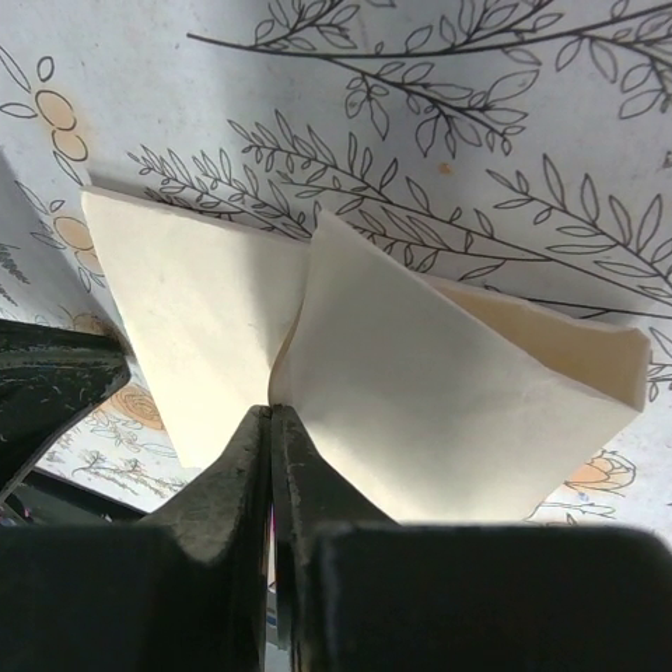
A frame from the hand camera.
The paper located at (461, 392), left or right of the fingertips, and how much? Right by 1.3 inches.
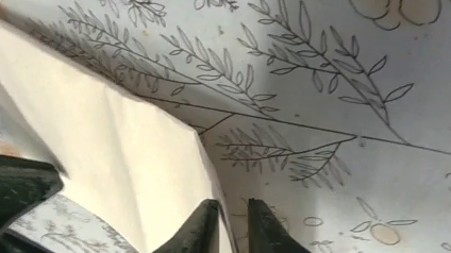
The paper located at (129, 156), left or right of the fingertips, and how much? Left by 1.7 inches.
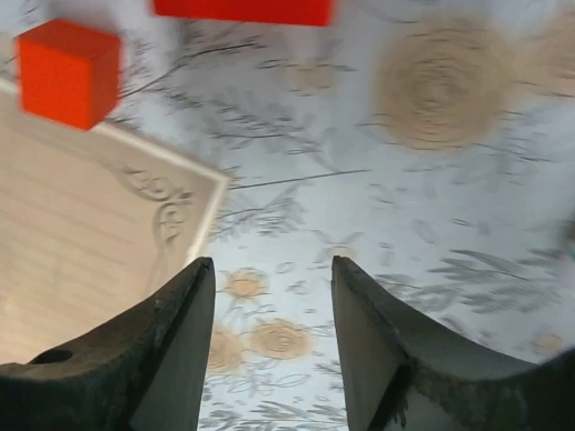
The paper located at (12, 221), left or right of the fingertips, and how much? Left by 4.7 inches.
